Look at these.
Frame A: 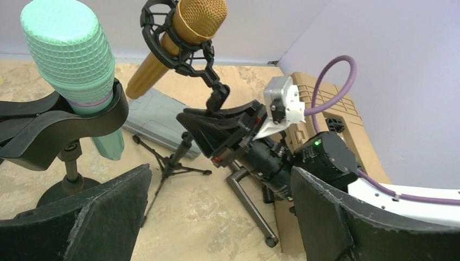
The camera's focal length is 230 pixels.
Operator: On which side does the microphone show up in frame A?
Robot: Left
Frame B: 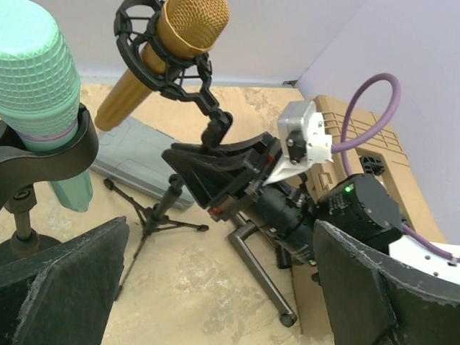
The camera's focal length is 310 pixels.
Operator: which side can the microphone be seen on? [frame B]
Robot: Left
